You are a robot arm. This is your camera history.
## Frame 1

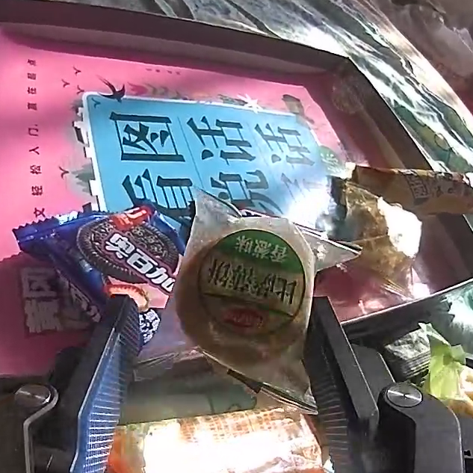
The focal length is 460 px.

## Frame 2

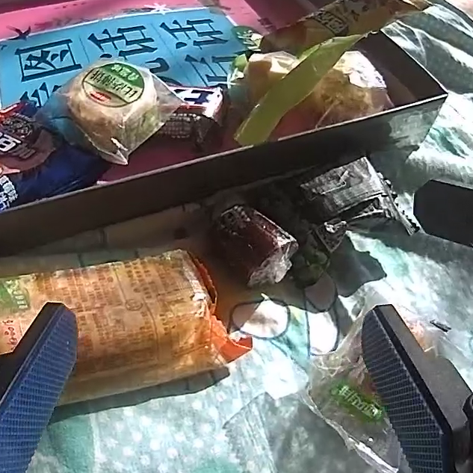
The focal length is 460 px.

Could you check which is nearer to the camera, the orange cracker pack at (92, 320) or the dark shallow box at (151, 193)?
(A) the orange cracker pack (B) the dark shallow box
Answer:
A
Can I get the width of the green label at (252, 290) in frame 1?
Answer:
1 inch.
